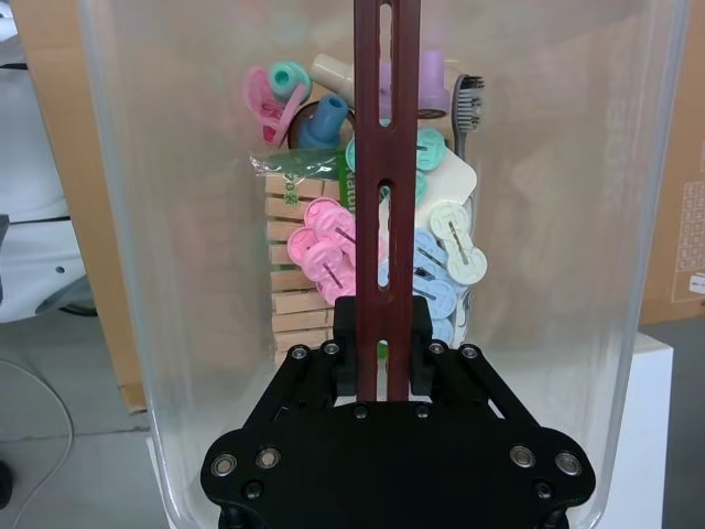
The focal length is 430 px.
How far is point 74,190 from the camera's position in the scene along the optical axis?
0.347 metres

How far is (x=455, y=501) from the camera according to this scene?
0.097m

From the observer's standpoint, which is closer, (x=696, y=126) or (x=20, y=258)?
(x=696, y=126)

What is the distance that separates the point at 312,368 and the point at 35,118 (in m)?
0.474

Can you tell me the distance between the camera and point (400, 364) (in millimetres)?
154

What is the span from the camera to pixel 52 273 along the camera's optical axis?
58.6cm

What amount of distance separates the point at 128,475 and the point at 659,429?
3.370 feet

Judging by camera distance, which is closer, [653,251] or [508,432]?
[508,432]

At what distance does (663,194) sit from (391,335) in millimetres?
398

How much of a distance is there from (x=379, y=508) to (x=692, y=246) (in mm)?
487

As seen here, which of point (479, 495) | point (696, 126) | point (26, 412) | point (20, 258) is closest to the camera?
point (479, 495)

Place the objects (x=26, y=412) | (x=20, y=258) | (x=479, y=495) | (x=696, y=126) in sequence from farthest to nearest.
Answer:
(x=26, y=412)
(x=20, y=258)
(x=696, y=126)
(x=479, y=495)

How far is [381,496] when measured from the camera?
99 millimetres

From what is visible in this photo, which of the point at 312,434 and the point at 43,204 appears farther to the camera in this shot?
the point at 43,204

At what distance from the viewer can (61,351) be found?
880 mm

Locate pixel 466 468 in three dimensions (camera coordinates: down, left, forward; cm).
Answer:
(4.9, -2.8, 10.4)

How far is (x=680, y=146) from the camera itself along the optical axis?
1.316 ft

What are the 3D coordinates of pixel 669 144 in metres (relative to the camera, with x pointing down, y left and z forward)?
(-0.112, -0.298, 0.399)

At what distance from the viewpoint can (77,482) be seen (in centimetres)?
96.0

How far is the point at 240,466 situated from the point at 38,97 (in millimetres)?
355

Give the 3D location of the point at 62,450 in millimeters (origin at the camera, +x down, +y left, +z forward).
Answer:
(406, 630, 936)

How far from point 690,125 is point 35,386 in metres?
1.156

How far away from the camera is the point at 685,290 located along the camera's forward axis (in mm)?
449
